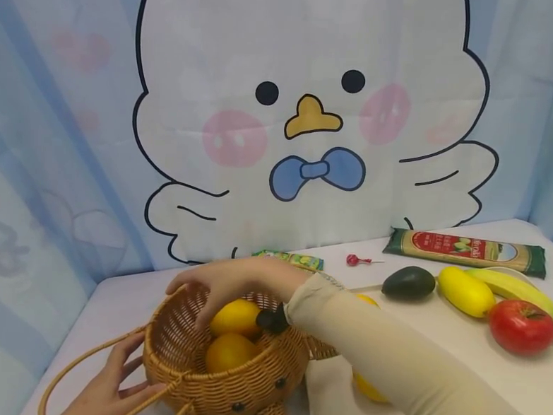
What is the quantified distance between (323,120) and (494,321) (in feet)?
1.536

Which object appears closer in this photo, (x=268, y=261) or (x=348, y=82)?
(x=268, y=261)

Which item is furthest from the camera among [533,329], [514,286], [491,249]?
[491,249]

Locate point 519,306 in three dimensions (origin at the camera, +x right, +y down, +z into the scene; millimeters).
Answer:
(356, 160, 475)

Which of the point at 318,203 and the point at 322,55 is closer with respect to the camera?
the point at 322,55

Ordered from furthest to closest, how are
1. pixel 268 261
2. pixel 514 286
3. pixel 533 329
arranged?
pixel 514 286, pixel 533 329, pixel 268 261

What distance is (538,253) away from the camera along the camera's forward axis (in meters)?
0.635

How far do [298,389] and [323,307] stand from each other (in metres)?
0.255

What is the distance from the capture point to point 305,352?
1.493 ft

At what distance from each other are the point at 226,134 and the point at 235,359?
1.336ft

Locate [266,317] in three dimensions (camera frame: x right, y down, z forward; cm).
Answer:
(-1.1, 14.2, 39.8)

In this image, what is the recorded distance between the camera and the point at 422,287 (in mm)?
589

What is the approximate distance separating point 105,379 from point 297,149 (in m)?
0.498

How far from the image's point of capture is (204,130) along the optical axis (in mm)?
626

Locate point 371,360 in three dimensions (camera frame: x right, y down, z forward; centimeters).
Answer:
(8.7, 15.4, 30.3)

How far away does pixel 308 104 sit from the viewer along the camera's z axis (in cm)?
64.1

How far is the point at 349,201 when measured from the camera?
0.739 meters

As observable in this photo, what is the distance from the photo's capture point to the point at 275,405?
0.418 meters

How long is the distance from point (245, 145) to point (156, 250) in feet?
1.122

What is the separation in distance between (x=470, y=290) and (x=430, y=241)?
175 mm

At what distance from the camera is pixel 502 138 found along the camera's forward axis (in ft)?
2.165

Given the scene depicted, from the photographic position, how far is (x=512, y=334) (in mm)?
453
